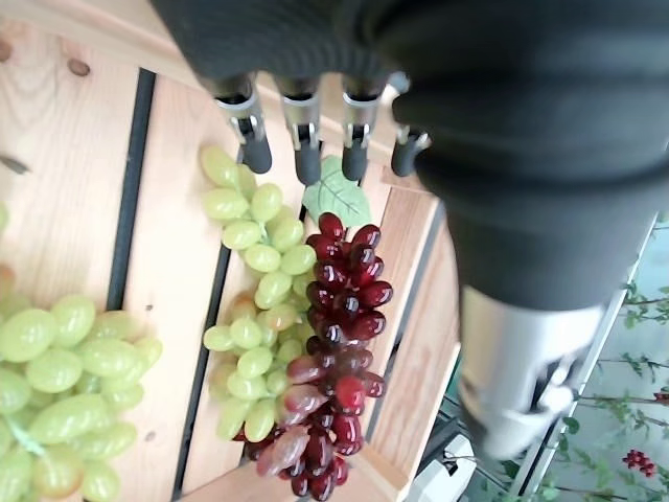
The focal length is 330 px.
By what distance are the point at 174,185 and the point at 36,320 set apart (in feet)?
0.313

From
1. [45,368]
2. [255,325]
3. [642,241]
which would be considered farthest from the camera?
[255,325]

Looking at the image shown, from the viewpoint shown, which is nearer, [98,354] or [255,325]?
[98,354]

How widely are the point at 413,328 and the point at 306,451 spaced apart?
6.20 inches

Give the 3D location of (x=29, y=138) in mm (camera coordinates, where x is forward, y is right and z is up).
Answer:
(145, -139, 59)

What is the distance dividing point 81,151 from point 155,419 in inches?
7.30

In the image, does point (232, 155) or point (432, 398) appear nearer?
point (232, 155)

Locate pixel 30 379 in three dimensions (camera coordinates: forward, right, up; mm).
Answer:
(148, -140, -49)

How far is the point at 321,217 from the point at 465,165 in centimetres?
18.3

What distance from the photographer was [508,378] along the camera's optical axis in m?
0.074

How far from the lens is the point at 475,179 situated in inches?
2.18

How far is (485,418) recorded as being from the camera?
0.085 meters

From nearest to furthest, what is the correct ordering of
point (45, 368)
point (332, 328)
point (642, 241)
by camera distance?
point (642, 241) < point (45, 368) < point (332, 328)

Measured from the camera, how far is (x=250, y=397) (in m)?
0.221

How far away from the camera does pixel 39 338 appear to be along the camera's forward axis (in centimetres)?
14.6

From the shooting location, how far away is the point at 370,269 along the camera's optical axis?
21.2 cm

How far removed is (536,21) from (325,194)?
254mm

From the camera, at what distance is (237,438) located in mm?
251

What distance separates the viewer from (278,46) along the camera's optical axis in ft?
0.222

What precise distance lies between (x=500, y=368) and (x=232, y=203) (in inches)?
6.61

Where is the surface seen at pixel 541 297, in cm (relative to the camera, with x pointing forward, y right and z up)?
(6.0, 3.7, -0.5)

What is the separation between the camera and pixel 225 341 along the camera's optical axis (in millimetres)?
226

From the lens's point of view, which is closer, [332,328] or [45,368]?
[45,368]
